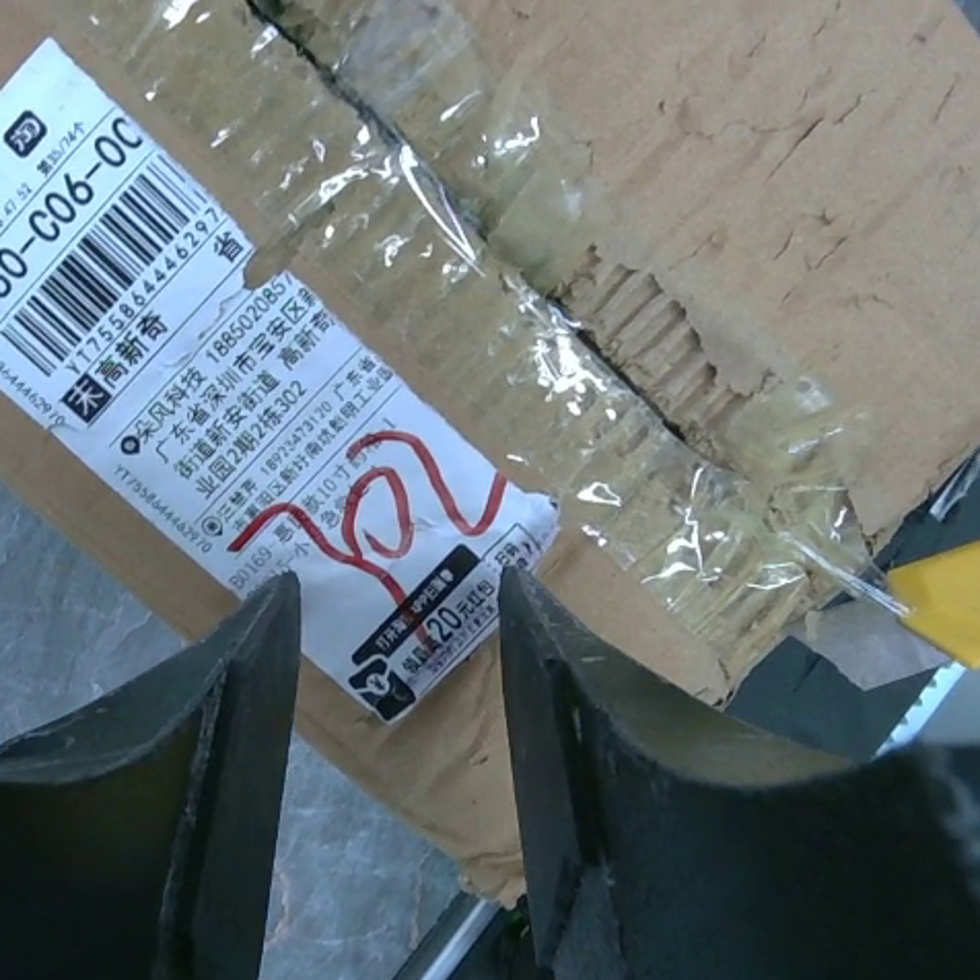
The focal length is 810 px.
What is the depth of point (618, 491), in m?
0.152
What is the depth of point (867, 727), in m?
0.374
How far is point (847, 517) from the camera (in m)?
0.157
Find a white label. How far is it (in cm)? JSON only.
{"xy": [58, 248], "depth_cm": 13.6}
